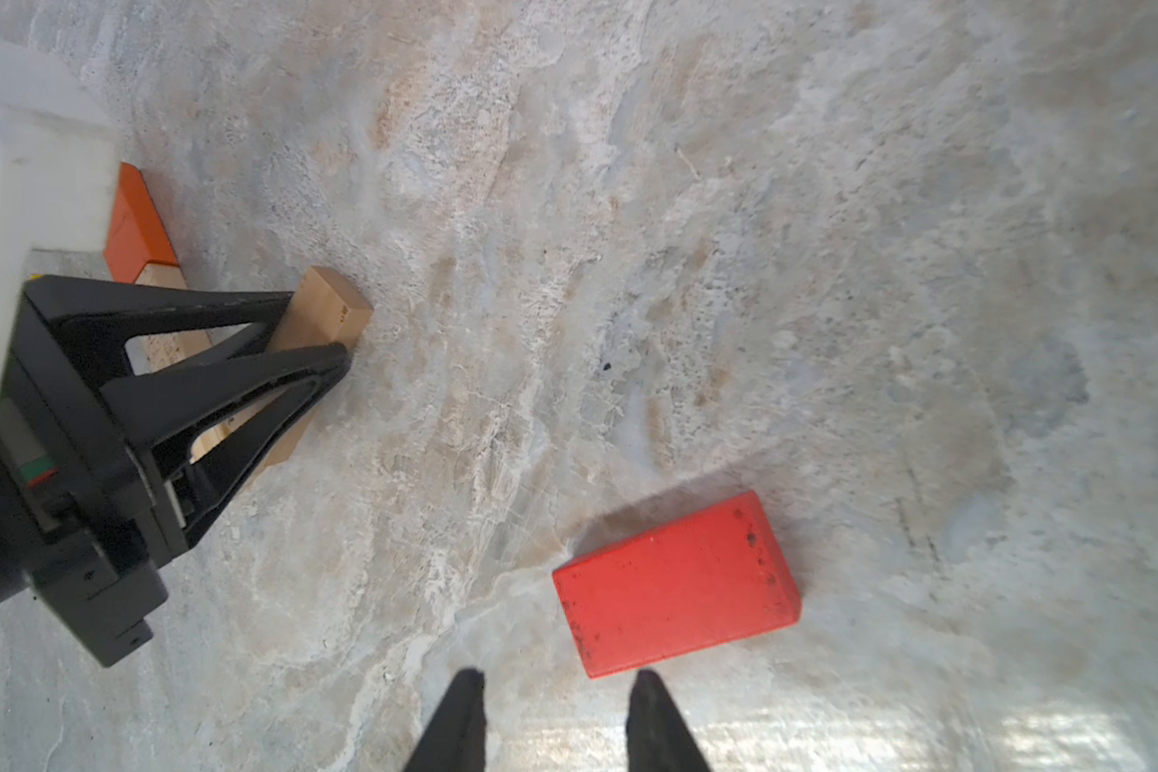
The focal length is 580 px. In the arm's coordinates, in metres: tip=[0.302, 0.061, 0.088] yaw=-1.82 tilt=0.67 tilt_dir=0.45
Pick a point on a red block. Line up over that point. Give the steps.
Red block: pixel (676, 584)
Where the gripper would land: (676, 588)
Offset right in the picture ≈ 0.000 m
Offset up in the picture ≈ 0.001 m
Picture right, in the arm's axes = (cos(yaw), sin(yaw)) = (cos(-1.82), sin(-1.82)) = (-0.247, -0.969)
Picture up, in the arm's axes = (-sin(yaw), cos(yaw)) = (0.969, -0.247)
Move = offset right × picture right + offset up × picture up = 0.000 × (-0.247, -0.969) + 0.001 × (0.969, -0.247) = (0.001, 0.000) m
Target = tip + move = (0.302, 0.061) + (0.001, 0.000) = (0.303, 0.061) m
Length of the move = √(0.001² + 0.000²) = 0.001 m
Already lined up (within 0.02 m)? 0.001 < 0.02, so yes
